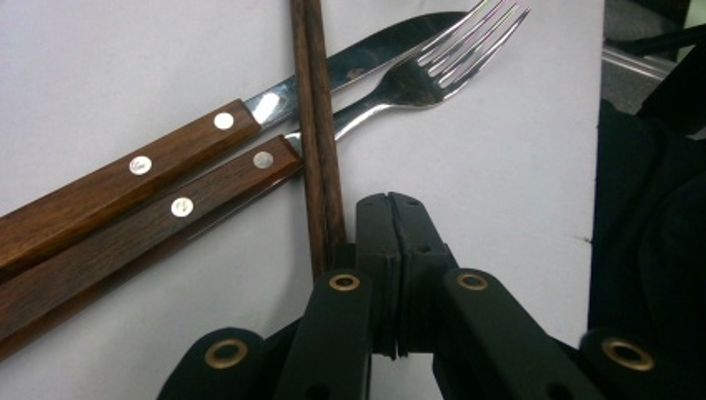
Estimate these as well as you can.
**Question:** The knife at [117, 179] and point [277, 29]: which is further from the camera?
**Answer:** point [277, 29]

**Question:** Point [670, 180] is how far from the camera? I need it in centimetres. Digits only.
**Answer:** 23.2

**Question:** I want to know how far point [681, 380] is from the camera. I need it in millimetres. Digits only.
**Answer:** 49

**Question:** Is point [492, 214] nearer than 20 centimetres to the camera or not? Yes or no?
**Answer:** Yes.

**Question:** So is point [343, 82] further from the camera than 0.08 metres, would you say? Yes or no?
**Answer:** Yes.

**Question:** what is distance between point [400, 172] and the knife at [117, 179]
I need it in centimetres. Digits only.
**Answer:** 8.8

